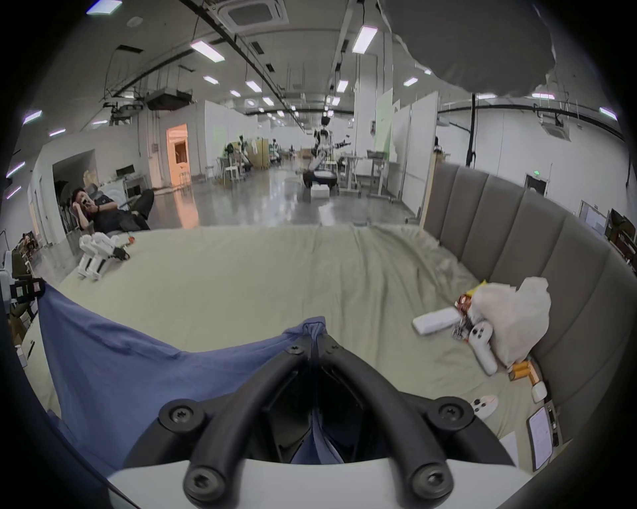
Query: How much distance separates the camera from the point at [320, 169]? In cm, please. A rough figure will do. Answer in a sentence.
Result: The estimated depth of the point at [320, 169] from the camera is 370 cm.
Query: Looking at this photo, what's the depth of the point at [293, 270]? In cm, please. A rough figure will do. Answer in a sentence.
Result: The range from the camera to the point at [293, 270] is 56 cm.
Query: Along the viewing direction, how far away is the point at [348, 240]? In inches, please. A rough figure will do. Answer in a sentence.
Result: Looking through the camera, the point at [348, 240] is about 29 in away.
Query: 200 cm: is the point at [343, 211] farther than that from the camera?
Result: yes
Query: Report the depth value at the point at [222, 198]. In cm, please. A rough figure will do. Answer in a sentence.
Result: The point at [222, 198] sits 341 cm from the camera.
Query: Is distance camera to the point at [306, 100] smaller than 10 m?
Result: yes
